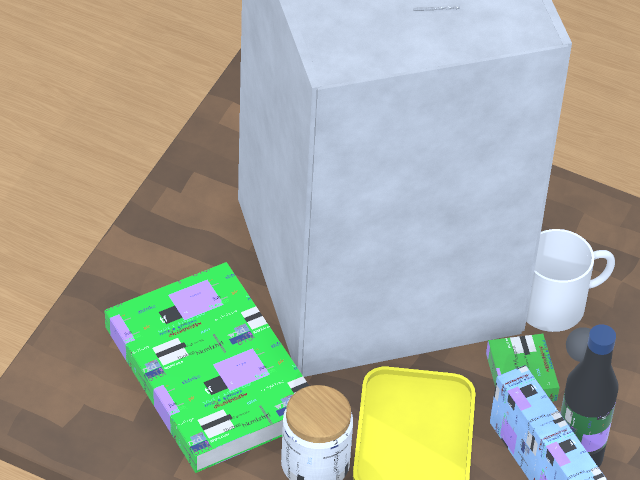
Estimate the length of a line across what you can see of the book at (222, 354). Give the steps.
Real span ≈ 17.3 cm
Opposite edges: (150, 399), (269, 326)
Span in the image = √((269 − 150)² + (399 − 326)²) = 140 px
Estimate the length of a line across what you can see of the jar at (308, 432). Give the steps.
Real span ≈ 7.8 cm
Opposite edges: (283, 431), (351, 434)
Span in the image = √((351 − 283)² + (434 − 431)²) = 68 px
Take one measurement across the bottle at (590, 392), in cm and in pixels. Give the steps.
Real span ≈ 5.9 cm
Opposite edges: (565, 388), (616, 398)
Span in the image = √((616 − 565)² + (398 − 388)²) = 52 px
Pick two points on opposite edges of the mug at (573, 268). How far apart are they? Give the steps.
Real span ≈ 12.0 cm
Opposite edges: (564, 329), (579, 235)
Span in the image = √((579 − 564)² + (329 − 235)²) = 95 px
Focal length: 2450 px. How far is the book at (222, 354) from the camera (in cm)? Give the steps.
Depth = focal length × real span / span in the image = 2450 × 17.3 / 140 = 302.8 cm
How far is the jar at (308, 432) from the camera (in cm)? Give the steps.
Depth = focal length × real span / span in the image = 2450 × 7.8 / 68 = 281.0 cm
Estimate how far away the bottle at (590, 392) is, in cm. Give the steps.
Depth = focal length × real span / span in the image = 2450 × 5.9 / 52 = 278.0 cm
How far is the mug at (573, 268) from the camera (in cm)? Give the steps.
Depth = focal length × real span / span in the image = 2450 × 12.0 / 95 = 309.5 cm
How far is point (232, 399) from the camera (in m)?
2.91
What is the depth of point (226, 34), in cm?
458.9
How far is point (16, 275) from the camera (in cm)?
419.5
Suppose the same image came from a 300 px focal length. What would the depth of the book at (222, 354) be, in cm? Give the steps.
Depth = focal length × real span / span in the image = 300 × 17.3 / 140 = 37.1 cm
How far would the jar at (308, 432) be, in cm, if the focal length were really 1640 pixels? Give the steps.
Depth = focal length × real span / span in the image = 1640 × 7.8 / 68 = 188.1 cm
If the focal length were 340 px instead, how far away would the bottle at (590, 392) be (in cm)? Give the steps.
Depth = focal length × real span / span in the image = 340 × 5.9 / 52 = 38.6 cm
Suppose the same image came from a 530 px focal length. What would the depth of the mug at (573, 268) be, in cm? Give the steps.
Depth = focal length × real span / span in the image = 530 × 12.0 / 95 = 66.9 cm
